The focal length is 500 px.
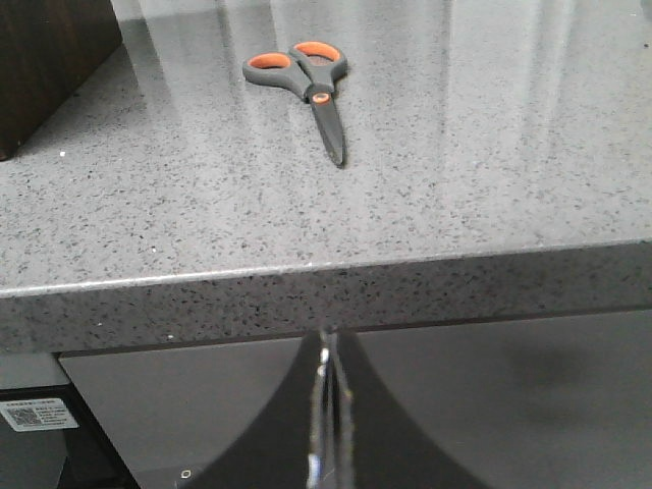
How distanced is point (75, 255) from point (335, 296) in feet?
0.40

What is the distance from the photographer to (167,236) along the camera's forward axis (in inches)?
9.32

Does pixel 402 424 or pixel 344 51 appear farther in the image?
pixel 344 51

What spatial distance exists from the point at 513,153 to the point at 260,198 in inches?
5.38

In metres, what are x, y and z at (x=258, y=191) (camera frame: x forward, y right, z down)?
(0.262, -0.038, -0.023)

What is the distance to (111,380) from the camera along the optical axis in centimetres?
26.3

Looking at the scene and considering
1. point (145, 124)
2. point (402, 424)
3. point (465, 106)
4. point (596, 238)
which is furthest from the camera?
point (145, 124)

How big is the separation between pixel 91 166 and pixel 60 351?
0.11m

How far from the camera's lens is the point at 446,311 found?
8.89 inches

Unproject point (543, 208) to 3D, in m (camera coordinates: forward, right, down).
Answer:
(0.226, 0.096, -0.012)

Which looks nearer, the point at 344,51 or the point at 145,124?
the point at 145,124

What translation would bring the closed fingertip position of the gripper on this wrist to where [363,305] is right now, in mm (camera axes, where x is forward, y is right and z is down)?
(106, 14, 0)

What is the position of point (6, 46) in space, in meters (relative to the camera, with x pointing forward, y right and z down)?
(0.325, -0.209, -0.121)

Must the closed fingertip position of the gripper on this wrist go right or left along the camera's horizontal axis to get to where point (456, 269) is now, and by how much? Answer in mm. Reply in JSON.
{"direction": "right", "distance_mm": 53}

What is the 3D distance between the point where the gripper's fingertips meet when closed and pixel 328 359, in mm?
20

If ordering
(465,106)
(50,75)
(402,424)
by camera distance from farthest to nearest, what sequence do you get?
1. (50,75)
2. (465,106)
3. (402,424)

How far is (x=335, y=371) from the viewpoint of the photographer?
9.5cm

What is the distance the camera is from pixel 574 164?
253 millimetres

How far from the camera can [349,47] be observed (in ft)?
1.45

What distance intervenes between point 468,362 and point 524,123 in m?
0.14

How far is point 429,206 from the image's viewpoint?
236 millimetres

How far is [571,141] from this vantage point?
0.27 metres

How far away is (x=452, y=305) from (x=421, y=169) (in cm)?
7.8

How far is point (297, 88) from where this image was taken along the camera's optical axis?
35.5cm

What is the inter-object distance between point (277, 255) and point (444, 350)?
0.309ft

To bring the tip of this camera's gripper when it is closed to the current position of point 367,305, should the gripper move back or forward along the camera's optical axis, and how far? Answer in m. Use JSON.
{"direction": "forward", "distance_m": 0.106}

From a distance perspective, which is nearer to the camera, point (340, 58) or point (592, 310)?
point (592, 310)
